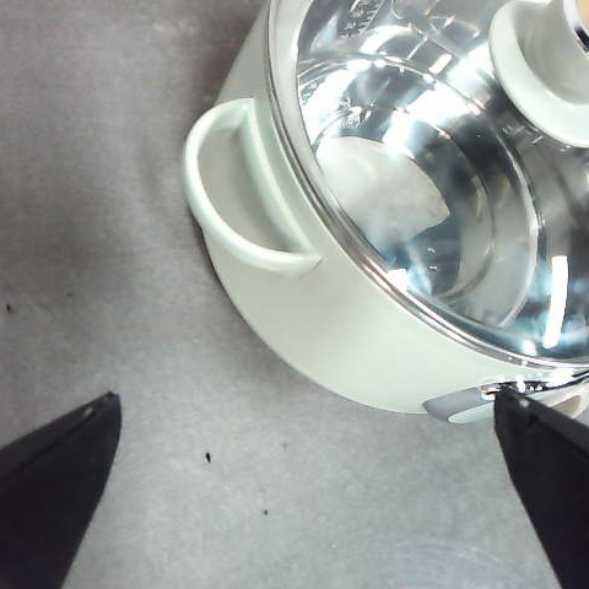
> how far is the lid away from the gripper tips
about 258 mm
